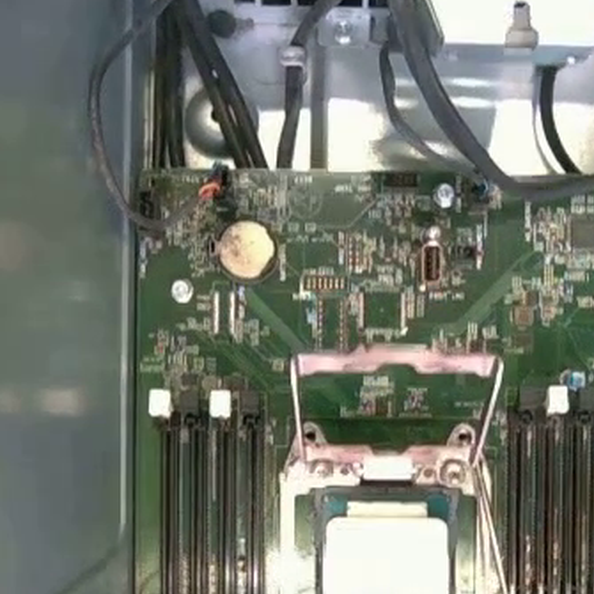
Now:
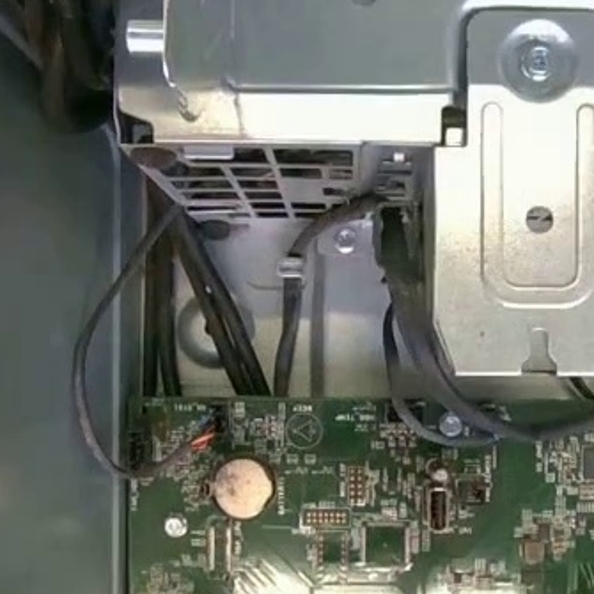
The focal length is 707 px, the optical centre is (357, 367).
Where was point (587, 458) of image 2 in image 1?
[574, 229]
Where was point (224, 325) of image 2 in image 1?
[229, 108]
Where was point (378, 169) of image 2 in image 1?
out of view
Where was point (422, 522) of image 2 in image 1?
[417, 287]
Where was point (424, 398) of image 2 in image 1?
[419, 172]
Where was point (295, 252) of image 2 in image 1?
[297, 42]
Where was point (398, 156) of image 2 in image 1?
out of view
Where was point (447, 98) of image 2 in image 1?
out of view
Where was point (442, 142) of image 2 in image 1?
out of view
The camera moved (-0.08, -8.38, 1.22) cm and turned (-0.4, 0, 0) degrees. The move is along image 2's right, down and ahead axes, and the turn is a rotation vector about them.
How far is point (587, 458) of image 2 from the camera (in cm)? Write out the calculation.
Match in image 1: (574, 229)
Lens distortion: small
Corrected for the turn = (574, 229) rotated by (0.4, 0, 0) degrees = (574, 224)
Parallax in y = 224 - 458 = -234 px
Pixels from centre = 224 - 367 = -143 px
Depth = (focal length · move down - pixels from centre · move ahead) / parallax = (707 · (-8.38) - (-143) · 1.22) / (-234) = (-5924.66 - (-174.46)) / (-234) = -5750.2 / (-234) = 24.6 cm
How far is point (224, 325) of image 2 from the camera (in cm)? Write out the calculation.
Match in image 1: (229, 108)
Lens distortion: small
Corrected for the turn = (229, 108) rotated by (0.4, 0, 0) degrees = (229, 102)
Parallax in y = 102 - 325 = -223 px
Pixels from centre = 102 - 367 = -265 px
Depth = (focal length · move down - pixels from centre · move ahead) / parallax = (707 · (-8.38) - (-265) · 1.22) / (-223) = (-5924.66 - (-323.3)) / (-223) = -5601.36 / (-223) = 25.1 cm
